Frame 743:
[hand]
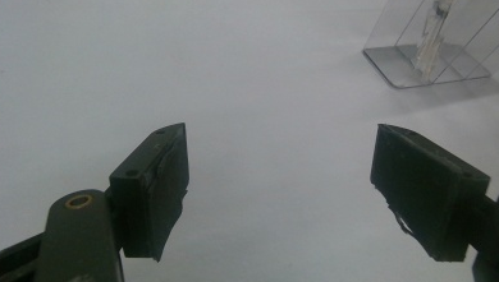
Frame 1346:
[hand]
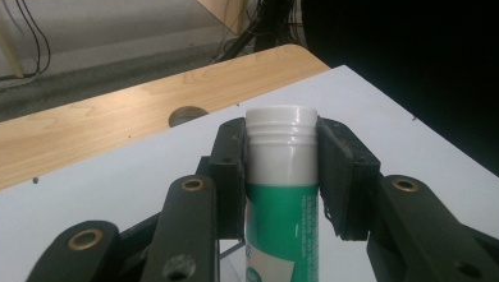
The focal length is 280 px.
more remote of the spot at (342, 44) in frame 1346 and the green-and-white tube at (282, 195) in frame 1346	the spot at (342, 44) in frame 1346
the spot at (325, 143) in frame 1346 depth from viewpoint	0.094 m
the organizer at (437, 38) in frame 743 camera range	0.210 m
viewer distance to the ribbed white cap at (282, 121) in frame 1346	0.099 m
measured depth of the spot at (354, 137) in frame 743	0.203 m
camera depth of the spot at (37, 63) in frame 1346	1.298 m
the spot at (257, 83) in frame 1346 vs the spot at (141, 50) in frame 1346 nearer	the spot at (257, 83) in frame 1346
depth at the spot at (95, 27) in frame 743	0.238 m
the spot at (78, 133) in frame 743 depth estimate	0.175 m
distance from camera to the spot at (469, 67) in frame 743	0.247 m
